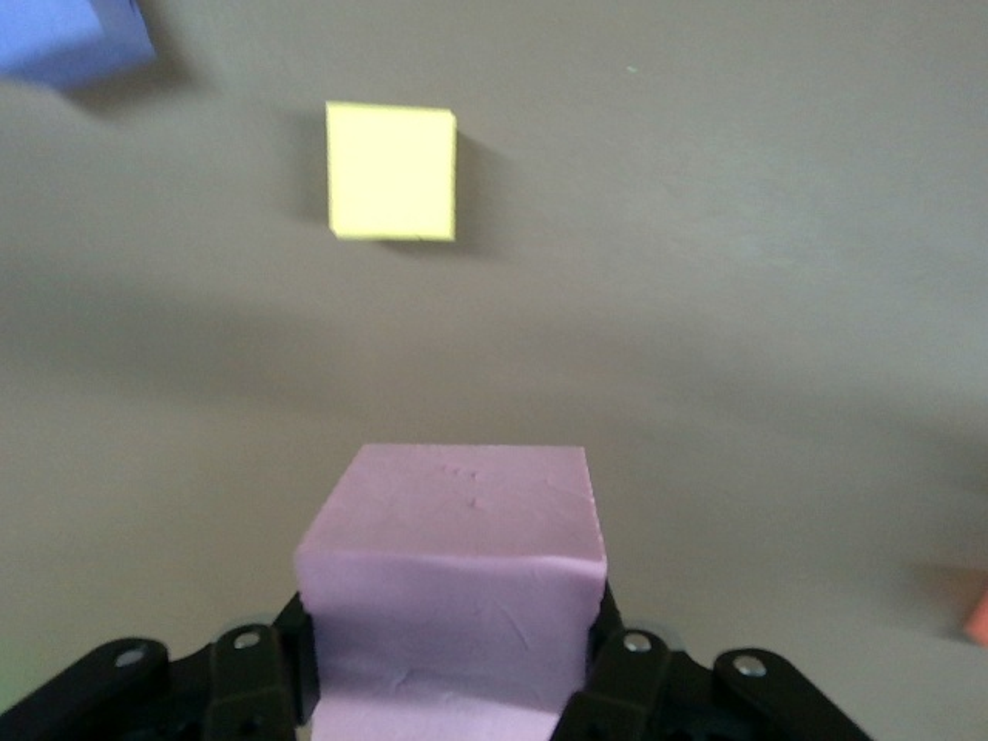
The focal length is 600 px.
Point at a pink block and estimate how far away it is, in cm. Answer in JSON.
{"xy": [451, 564], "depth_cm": 11.8}
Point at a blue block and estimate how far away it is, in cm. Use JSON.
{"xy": [59, 45], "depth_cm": 27.5}
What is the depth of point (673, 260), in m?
0.387
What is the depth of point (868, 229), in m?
0.394
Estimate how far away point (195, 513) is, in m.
0.405
